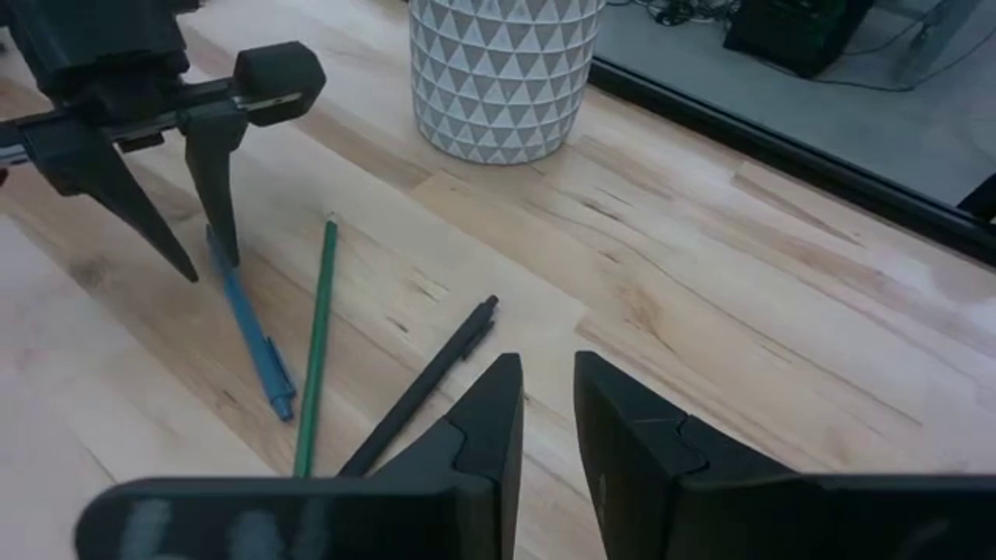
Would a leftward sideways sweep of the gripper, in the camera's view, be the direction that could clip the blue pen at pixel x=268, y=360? yes
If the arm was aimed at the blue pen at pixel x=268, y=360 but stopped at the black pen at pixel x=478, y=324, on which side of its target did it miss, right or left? right
